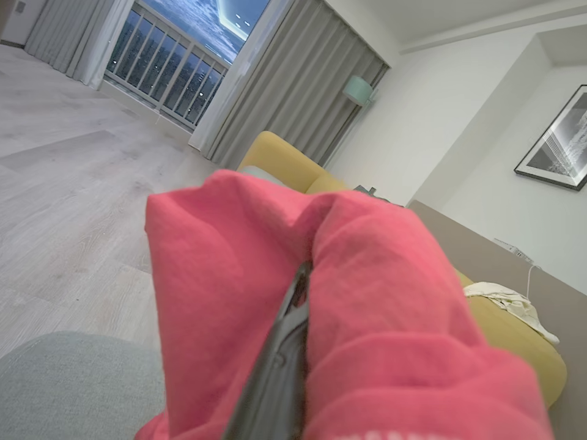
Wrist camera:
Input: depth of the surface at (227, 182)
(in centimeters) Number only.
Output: 12.6
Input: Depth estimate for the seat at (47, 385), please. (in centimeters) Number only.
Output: 32.9
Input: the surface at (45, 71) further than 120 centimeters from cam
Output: Yes
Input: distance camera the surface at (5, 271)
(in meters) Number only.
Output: 0.854
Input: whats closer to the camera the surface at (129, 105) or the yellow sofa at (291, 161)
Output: yellow sofa at (291, 161)
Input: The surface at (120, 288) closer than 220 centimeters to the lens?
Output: Yes
